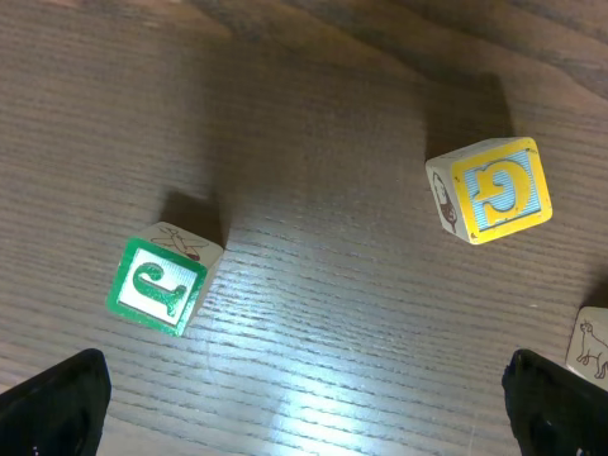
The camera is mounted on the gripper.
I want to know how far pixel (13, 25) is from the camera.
That's 159 millimetres.
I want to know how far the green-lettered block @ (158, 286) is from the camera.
That's 145 millimetres.
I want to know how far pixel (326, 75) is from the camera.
That's 162 millimetres.
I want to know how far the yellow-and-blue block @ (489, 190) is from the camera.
That's 139 millimetres.
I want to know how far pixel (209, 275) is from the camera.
That's 157 millimetres.
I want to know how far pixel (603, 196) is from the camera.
That's 169 millimetres.
